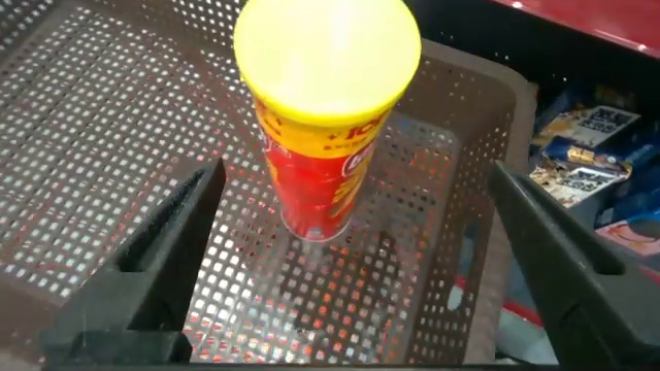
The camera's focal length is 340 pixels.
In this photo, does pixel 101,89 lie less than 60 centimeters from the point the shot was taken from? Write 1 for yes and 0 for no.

1

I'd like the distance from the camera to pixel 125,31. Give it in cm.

38.8 centimeters or so.

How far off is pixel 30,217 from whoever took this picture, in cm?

It's 32.3 centimeters away.

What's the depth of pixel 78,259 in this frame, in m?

I'd estimate 0.307 meters.

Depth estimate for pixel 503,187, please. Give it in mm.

Roughly 115 millimeters from the viewpoint.

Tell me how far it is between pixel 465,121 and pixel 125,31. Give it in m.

Best guess: 0.393 meters.

